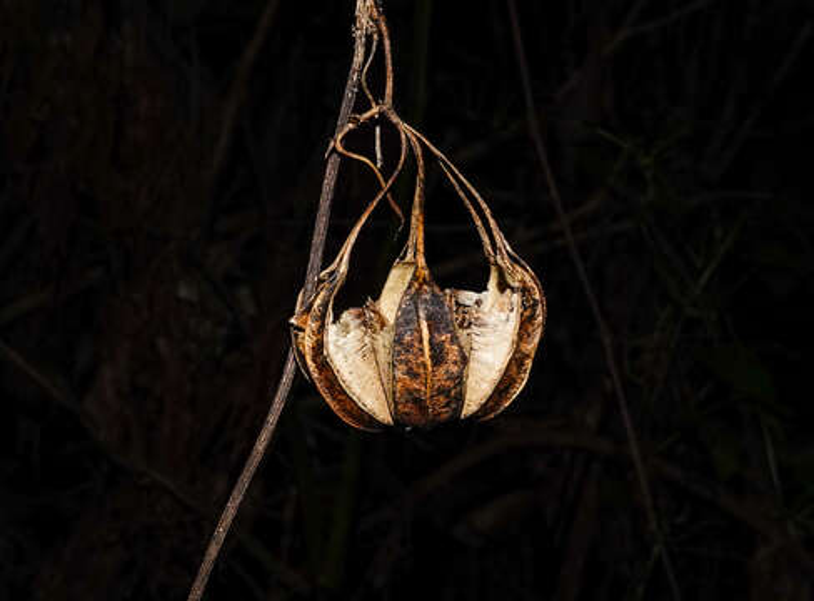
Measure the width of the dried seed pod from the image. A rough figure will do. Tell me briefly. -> Side to side, the width of the dried seed pod is about 0.04 metres.
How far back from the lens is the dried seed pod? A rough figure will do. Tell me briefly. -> The distance between the lens and the dried seed pod is 0.21 metres.
